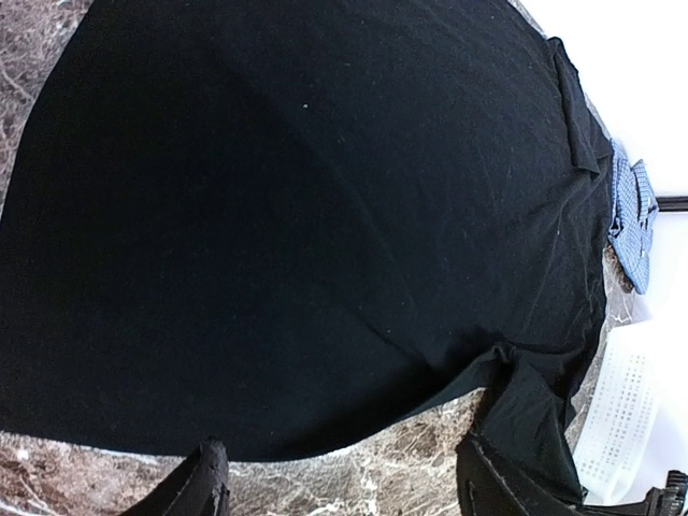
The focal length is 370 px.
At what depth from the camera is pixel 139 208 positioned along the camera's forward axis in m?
0.176

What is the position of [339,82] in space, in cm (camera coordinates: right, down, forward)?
(0.3, -12.2, 23.6)

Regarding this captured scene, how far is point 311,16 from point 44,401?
0.974 feet

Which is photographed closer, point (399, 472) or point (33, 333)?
point (33, 333)

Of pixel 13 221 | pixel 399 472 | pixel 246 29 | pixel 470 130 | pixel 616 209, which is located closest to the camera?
pixel 13 221

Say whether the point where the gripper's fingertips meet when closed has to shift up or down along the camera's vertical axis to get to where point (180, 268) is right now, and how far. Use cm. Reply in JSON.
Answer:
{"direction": "up", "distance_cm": 4.9}

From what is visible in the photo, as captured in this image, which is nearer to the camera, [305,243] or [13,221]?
[13,221]

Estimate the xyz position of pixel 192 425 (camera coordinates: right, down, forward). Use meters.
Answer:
(-0.083, 0.098, 0.192)

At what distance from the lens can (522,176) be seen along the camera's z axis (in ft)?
1.154

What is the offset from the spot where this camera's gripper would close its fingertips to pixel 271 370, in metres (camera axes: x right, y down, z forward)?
(-0.041, 0.014, 0.124)

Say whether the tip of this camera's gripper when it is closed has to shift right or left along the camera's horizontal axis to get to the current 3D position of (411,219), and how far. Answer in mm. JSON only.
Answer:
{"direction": "right", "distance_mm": 54}

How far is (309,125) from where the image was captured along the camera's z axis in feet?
0.738

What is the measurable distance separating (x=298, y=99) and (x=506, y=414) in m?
0.361

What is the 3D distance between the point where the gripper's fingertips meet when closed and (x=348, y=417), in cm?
16.5

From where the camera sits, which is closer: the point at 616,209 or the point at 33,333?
the point at 33,333

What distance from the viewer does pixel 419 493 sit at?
0.293 m

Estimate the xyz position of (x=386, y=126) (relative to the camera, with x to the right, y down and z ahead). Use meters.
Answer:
(0.038, -0.097, 0.256)

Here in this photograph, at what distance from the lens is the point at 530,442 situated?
0.373 m

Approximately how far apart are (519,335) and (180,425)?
1.076 ft

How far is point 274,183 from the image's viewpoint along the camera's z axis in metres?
0.215

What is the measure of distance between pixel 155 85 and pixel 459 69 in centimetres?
26.4

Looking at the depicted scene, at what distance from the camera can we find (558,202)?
388 millimetres

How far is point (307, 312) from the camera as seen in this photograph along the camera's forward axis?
8.98 inches

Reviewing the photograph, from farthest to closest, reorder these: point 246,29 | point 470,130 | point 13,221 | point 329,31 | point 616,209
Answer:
point 616,209 > point 470,130 > point 329,31 > point 246,29 > point 13,221

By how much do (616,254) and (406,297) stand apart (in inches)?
21.26

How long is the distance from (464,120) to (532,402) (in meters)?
0.316

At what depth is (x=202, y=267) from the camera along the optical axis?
195mm
